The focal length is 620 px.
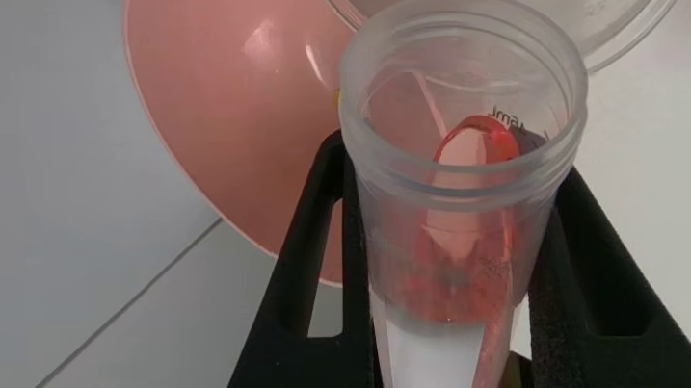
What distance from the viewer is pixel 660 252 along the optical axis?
0.842 ft

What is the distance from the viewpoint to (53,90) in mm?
302

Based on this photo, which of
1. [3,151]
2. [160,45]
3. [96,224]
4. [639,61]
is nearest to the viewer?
[639,61]

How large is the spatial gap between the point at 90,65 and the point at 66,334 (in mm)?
158

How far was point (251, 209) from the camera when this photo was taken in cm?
28.8

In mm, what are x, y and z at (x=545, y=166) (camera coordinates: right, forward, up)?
(29, 88, 4)

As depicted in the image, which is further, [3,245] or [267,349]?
[3,245]

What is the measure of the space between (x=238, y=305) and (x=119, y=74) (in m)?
0.248

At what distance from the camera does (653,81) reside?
21.1 centimetres

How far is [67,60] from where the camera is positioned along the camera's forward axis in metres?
0.301

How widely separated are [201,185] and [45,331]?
0.482 feet

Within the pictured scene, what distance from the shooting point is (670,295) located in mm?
268

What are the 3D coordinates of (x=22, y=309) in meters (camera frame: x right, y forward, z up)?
(-0.167, 0.338, -0.060)

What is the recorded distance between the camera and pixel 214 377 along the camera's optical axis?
53.4 centimetres

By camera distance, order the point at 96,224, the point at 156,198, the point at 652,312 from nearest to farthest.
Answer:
the point at 652,312
the point at 96,224
the point at 156,198

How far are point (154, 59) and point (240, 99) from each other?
4.3 centimetres

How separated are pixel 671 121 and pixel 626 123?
1.6cm

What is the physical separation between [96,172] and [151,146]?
3.8 centimetres

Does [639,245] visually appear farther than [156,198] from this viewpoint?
No

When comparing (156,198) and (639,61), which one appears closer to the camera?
(639,61)

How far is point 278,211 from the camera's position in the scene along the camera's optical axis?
0.289 meters

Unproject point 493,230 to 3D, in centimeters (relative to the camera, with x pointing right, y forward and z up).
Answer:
(2.3, 9.4, -0.6)

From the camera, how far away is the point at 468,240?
95 mm
